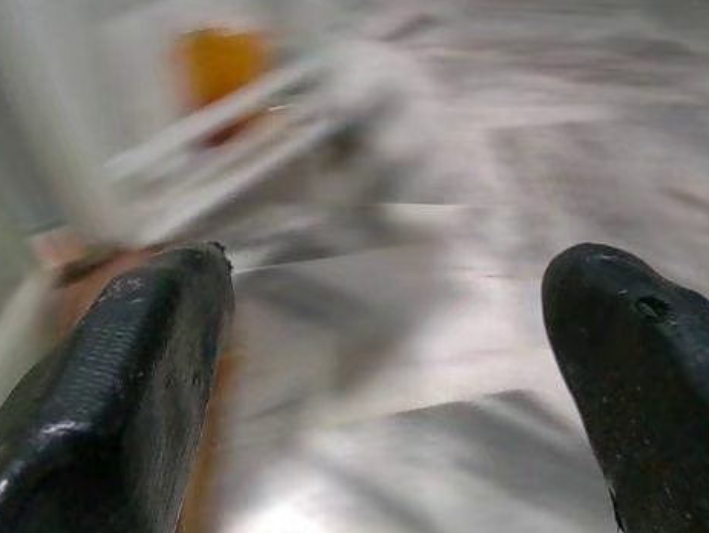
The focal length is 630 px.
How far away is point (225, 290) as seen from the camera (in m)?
0.101

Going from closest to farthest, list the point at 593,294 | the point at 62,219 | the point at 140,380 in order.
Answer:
the point at 140,380 → the point at 593,294 → the point at 62,219

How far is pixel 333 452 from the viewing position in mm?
880

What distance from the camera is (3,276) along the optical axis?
31.35 inches

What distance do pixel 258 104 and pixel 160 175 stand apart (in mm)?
167

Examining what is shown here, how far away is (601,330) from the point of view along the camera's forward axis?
84mm

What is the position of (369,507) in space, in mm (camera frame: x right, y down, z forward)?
(20, 316, 837)

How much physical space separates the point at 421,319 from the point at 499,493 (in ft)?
0.967

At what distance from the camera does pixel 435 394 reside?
0.941 metres

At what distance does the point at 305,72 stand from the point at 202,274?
0.801 metres

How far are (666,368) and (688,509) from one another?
0.047 feet

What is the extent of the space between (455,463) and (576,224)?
555 millimetres

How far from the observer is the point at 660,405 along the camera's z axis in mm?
70

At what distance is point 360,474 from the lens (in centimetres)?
86.3

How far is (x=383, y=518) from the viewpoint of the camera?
829 mm

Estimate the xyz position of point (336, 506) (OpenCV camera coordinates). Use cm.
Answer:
(-2.4, 31.4, 83.6)

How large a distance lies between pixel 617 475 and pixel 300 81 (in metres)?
0.823

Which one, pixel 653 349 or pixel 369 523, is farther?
pixel 369 523

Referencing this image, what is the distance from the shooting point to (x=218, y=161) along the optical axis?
0.796 m

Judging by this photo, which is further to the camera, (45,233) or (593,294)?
(45,233)

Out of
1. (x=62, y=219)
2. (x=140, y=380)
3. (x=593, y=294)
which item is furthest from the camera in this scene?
(x=62, y=219)

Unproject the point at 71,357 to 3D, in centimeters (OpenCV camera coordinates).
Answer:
(-2.9, 0.9, 6.3)

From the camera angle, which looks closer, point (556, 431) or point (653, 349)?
point (653, 349)
